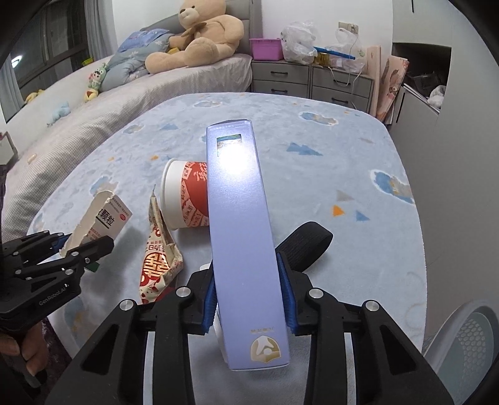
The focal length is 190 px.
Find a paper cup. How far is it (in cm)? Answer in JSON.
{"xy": [184, 186], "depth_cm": 15.3}
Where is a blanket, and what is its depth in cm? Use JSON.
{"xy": [125, 66], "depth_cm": 95.4}
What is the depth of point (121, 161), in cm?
30.8
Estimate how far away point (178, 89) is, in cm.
68.3
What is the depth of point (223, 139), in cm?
11.4
